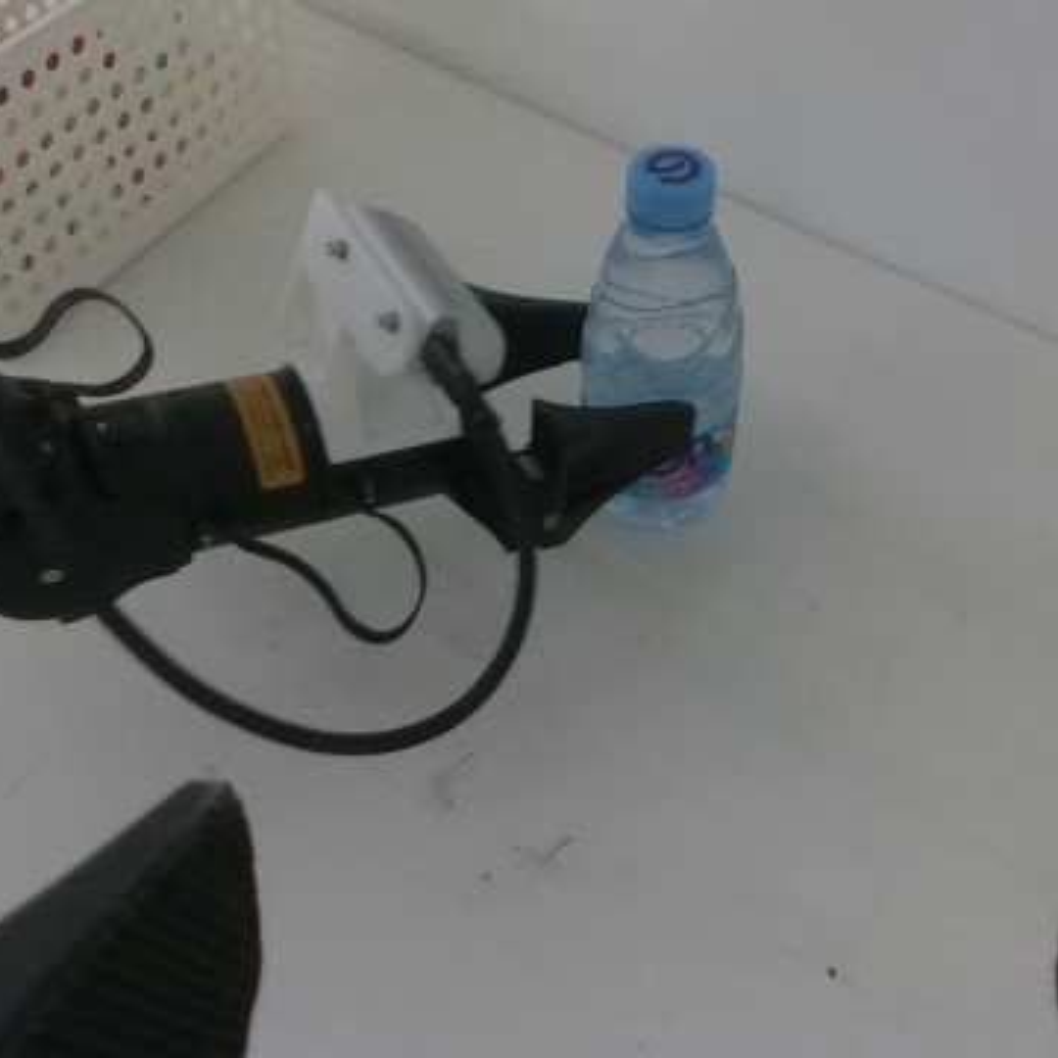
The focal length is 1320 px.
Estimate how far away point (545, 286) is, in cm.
67.3
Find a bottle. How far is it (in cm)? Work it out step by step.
Pixel: (662, 336)
Opposite edges: (583, 335), (742, 335)
Apparent size = 742 - 583 = 159 px
Actual size ≈ 6.0 cm
Depth = focal length · actual size / apparent size = 1320 · 6.0 / 159 = 49.8 cm
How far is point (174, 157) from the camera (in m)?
0.674
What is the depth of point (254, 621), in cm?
53.2
